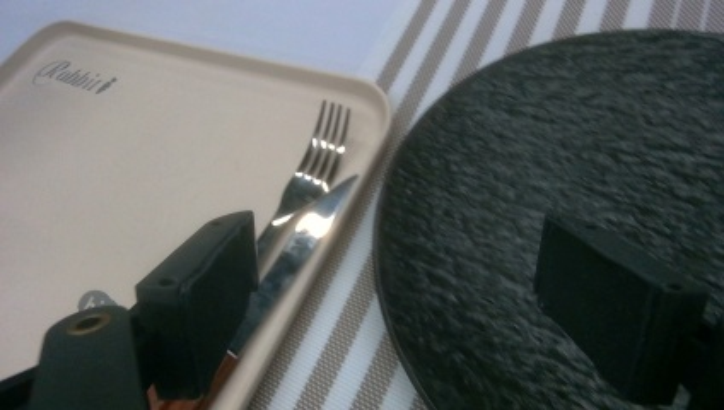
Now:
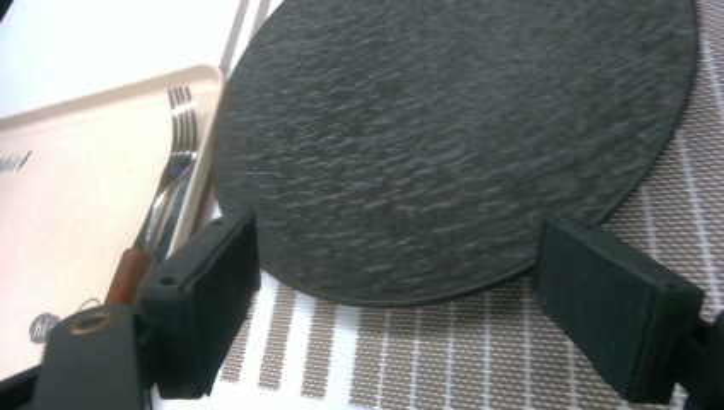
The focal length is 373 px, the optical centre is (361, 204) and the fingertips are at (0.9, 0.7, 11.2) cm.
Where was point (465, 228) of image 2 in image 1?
out of view
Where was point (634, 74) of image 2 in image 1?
out of view
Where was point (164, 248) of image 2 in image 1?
[271, 286]
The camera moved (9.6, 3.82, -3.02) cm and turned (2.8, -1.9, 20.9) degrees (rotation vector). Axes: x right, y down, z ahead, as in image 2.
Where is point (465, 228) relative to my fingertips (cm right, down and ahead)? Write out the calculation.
Match in image 1: out of view, so can't triangulate
Depth by eye ≈ 13.0 cm
Right of the camera = (x − centre x) × depth / focal length = (465 − 361) × 13.0 / 373 = 3.6 cm
Down from the camera = (y − centre y) × depth / focal length = (228 − 204) × 13.0 / 373 = 0.8 cm
Offset = (right, down, depth) − fingertips = (3.6, 0.8, 13.0) − (0.9, 0.7, 11.2) = (2.7, 0.1, 1.8) cm
Between the fingers? no
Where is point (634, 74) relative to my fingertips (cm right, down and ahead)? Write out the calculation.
Match in image 1: out of view, so can't triangulate
Depth by eye ≈ 11.9 cm
Right of the camera = (x − centre x) × depth / focal length = (634 − 361) × 11.9 / 373 = 8.7 cm
Down from the camera = (y − centre y) × depth / focal length = (74 − 204) × 11.9 / 373 = -4.1 cm
Offset = (right, down, depth) − fingertips = (8.7, -4.1, 11.9) − (0.9, 0.7, 11.2) = (7.8, -4.8, 0.7) cm
Between the fingers? no
